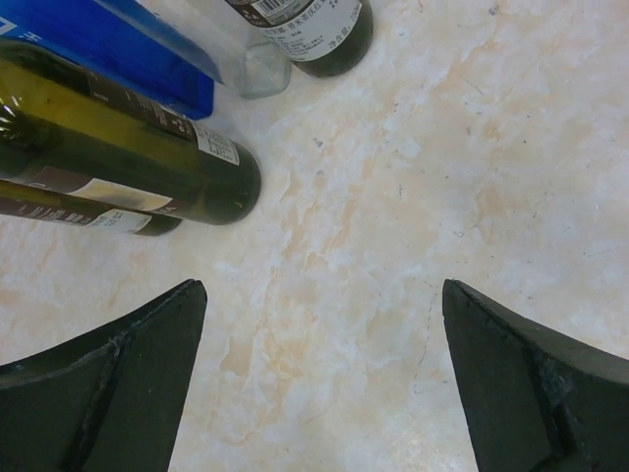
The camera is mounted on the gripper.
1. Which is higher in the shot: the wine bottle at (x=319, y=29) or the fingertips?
the wine bottle at (x=319, y=29)
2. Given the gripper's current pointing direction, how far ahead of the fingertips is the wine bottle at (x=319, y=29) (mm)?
204 mm
